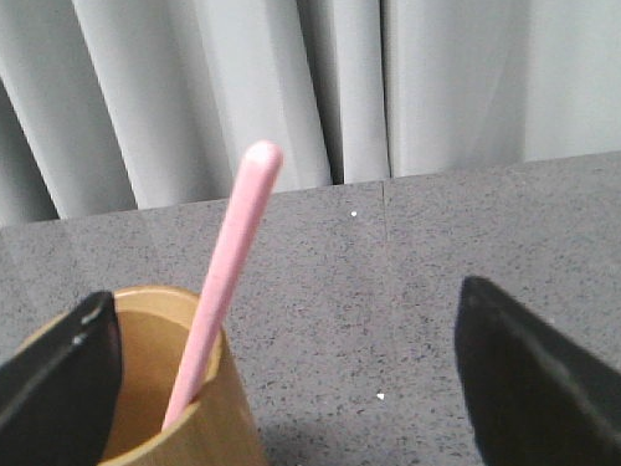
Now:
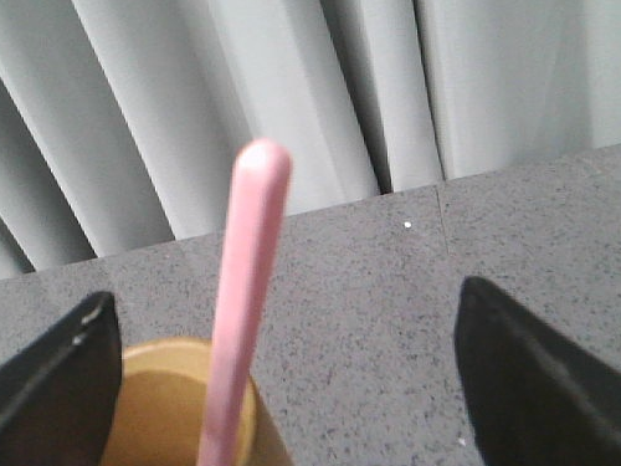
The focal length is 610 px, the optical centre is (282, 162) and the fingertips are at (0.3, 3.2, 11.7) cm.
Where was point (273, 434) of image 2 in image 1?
[235, 378]
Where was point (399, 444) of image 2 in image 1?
[328, 396]
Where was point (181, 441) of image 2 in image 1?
[150, 373]
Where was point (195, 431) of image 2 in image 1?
[167, 366]
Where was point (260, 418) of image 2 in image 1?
[224, 364]
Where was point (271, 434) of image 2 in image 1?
[233, 378]
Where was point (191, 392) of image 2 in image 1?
[165, 331]
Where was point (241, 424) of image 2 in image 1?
[209, 367]
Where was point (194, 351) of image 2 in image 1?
[172, 297]
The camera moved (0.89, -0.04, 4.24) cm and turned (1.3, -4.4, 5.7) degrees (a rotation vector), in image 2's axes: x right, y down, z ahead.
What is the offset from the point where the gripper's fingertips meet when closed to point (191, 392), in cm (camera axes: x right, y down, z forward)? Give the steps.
Match in image 1: (165, 331)
Lens distortion: small
With the camera's turn undone = (165, 331) rotated by (-1.3, 4.4, -5.7) degrees = (230, 353)
Shift in x = 230 − 191 = 39 px
Pixels from centre = 230 − 282 = -52 px
Depth = (focal length × move right − pixels from centre × move ahead) ÷ shift = (610 × 0.89 − (-52) × 4.24) ÷ 39 = (542.9 − (-220.48)) ÷ 39 = 763.38 ÷ 39 = 19.6 cm
Right of the camera = (x − centre x) × depth ÷ focal length = (191 − 282) × 19.6 ÷ 610 = -2.9 cm
Down from the camera = (y − centre y) × depth ÷ focal length = (392 − 162) × 19.6 ÷ 610 = 7.4 cm
Offset = (right, down, depth) − fingertips = (-2.9, 7.4, 19.6) − (0.3, 3.2, 11.7) = (-3.2, 4.2, 7.9) cm
Between the fingers? no
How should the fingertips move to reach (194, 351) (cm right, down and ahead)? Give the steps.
Match in image 1: (172, 297)
Lens distortion: small
With the camera's turn undone = (172, 297) rotated by (-1.3, 4.4, -5.7) degrees = (234, 318)
Shift in x = 234 − 194 = 40 px
Pixels from centre = 234 − 282 = -48 px
Depth = (focal length × move right − pixels from centre × move ahead) ÷ shift = (610 × 0.89 − (-48) × 4.24) ÷ 40 = (542.9 − (-203.52)) ÷ 40 = 746.42 ÷ 40 = 18.7 cm
Right of the camera = (x − centre x) × depth ÷ focal length = (194 − 282) × 18.7 ÷ 610 = -2.7 cm
Down from the camera = (y − centre y) × depth ÷ focal length = (351 − 162) × 18.7 ÷ 610 = 5.8 cm
Offset = (right, down, depth) − fingertips = (-2.7, 5.8, 18.7) − (0.3, 3.2, 11.7) = (-3.0, 2.6, 7.0) cm
Between the fingers? no
